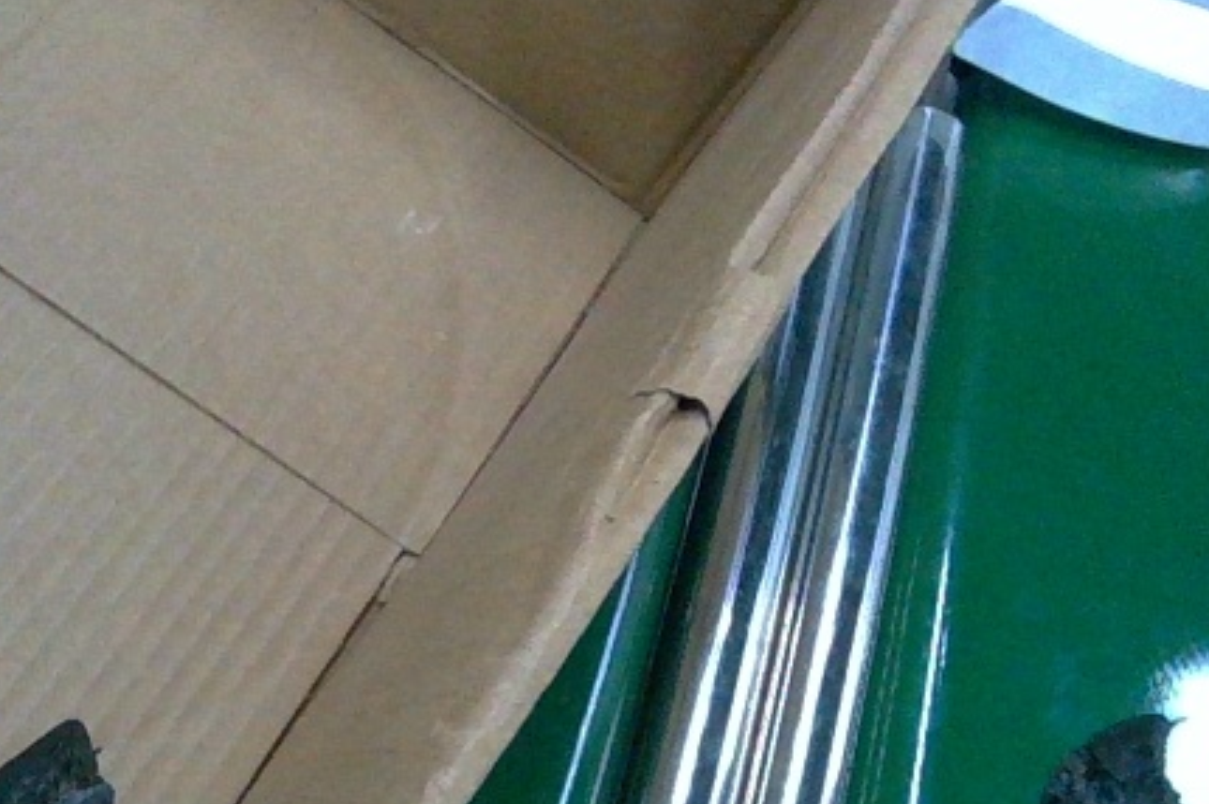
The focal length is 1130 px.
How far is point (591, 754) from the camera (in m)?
0.347
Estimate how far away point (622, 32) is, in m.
0.325
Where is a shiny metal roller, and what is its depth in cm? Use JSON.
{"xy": [791, 662], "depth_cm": 37.1}
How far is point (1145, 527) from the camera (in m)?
0.421
